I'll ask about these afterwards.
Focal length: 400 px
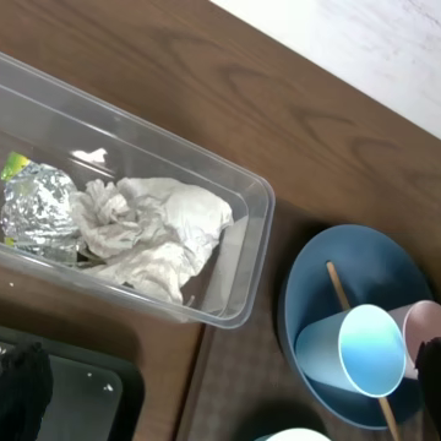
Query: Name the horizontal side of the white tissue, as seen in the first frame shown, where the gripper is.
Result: right
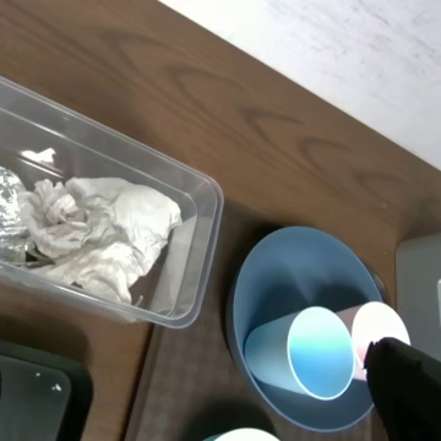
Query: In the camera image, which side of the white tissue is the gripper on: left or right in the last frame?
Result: right
